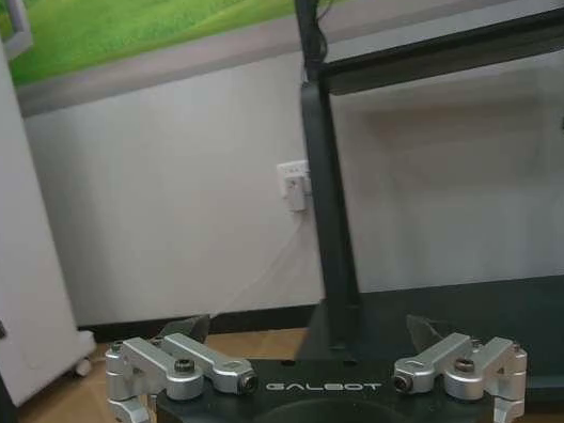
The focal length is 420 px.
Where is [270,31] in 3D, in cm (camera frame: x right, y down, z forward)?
(-2.7, -43.2, 101.7)

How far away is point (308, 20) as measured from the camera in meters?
0.874

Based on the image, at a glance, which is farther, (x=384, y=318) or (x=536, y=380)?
(x=384, y=318)

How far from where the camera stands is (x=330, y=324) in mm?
762

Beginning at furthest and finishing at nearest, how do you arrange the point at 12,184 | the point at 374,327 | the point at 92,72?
the point at 92,72 > the point at 12,184 > the point at 374,327

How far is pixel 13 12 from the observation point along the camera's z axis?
1.153 meters

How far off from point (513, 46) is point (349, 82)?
0.288m

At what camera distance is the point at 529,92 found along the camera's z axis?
916mm

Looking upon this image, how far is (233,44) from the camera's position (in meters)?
1.041

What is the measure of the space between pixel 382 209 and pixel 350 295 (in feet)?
0.753

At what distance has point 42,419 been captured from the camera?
0.884 meters

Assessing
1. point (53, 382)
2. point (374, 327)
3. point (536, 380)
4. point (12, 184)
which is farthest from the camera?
point (53, 382)

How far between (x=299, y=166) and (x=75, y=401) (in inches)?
29.73

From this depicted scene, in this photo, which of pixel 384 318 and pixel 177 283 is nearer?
pixel 384 318

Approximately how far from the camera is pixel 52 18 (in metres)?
1.133

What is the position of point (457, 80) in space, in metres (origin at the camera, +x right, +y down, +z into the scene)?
(0.397, -0.295, 0.944)

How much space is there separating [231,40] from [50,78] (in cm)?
52.6

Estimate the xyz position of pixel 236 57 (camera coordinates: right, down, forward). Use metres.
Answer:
(-0.112, -0.380, 1.044)

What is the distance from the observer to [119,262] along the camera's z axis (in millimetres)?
1205

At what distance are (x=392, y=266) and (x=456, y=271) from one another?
15.3 centimetres

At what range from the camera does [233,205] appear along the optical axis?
3.625 ft

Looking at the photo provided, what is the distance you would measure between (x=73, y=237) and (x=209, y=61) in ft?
2.121

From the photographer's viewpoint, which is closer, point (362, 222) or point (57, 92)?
point (362, 222)
